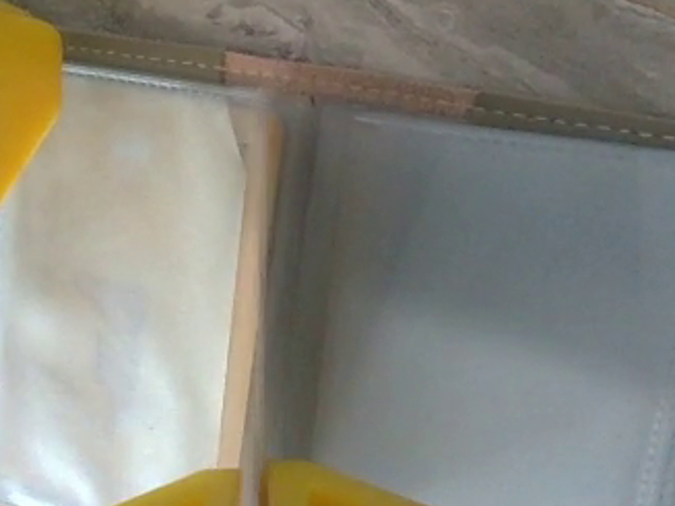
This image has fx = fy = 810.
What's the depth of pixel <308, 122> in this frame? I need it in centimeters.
About 14.0 cm.
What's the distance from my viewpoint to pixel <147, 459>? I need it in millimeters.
About 164 mm.
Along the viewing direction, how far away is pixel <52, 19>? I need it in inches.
About 5.8 in.
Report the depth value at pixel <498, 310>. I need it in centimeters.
About 14.0 cm.
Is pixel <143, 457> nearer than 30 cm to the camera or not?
Yes.
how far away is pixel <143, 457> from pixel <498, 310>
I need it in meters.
About 0.077 m.
